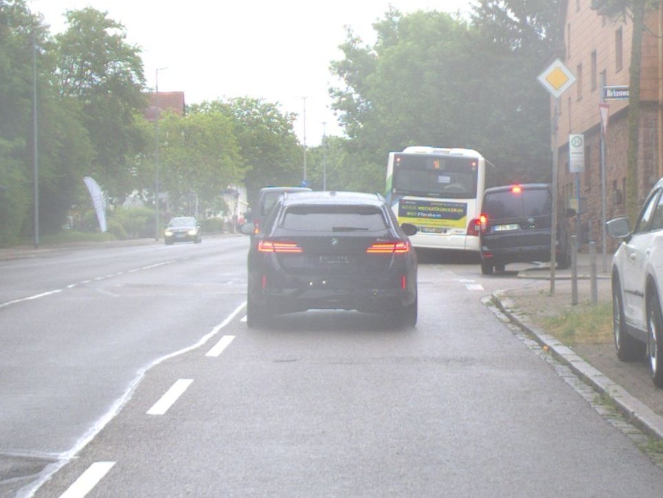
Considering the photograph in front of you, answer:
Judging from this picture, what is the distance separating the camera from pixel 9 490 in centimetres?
1145

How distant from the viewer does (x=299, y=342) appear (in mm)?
23050

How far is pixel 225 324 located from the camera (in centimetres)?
2492

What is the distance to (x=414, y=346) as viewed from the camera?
855 inches

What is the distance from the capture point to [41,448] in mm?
13237

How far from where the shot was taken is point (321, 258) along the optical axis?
25.0 meters

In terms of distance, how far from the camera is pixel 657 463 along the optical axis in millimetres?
12711

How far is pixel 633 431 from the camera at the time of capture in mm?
14643

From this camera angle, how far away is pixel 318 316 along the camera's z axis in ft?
85.9
